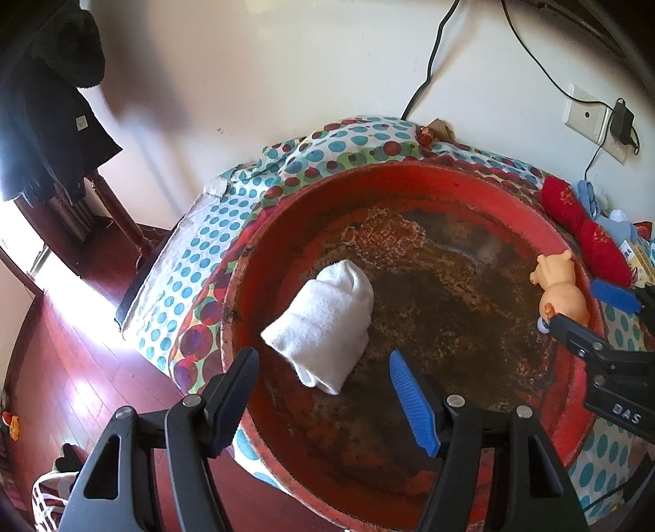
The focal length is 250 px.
**Question:** Find the rolled white sock and give the pixel. Answer in JSON.
**Answer:** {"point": [323, 323]}

**Question:** What's the depth of the point at [491, 320] in this frame? [cm] Round it. Answer in JSON.
**Answer:** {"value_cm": 17}

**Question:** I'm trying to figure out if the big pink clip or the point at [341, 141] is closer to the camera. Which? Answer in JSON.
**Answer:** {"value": null}

**Question:** distance from the point at [388, 487] to the point at [351, 203]? [cm] Round it. Answer in JSON.
**Answer:** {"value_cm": 25}

**Question:** Do you think the large worn red tray located at [409, 172] or the point at [484, 142] is closer to the camera? Answer in JSON.
**Answer:** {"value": "large worn red tray located at [409, 172]"}

